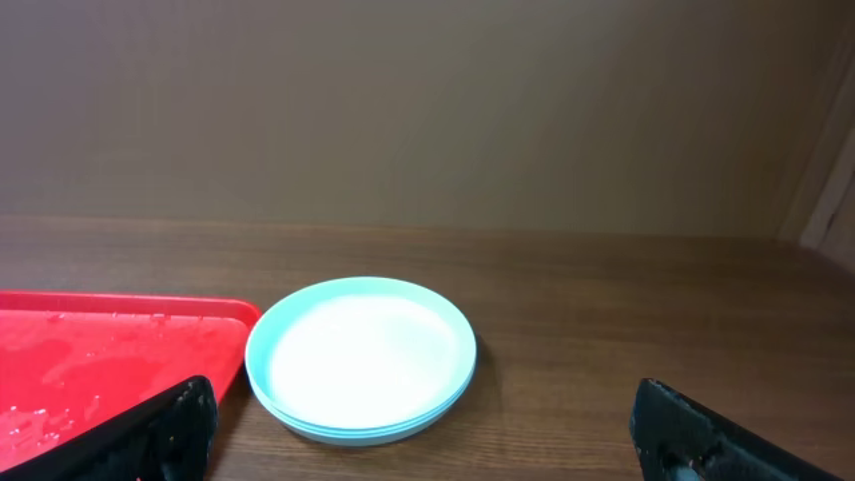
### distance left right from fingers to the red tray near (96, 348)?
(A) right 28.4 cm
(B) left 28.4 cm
B

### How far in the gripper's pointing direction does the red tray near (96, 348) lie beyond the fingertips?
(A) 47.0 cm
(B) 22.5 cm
B

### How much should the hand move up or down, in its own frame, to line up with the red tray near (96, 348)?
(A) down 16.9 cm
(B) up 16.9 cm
A

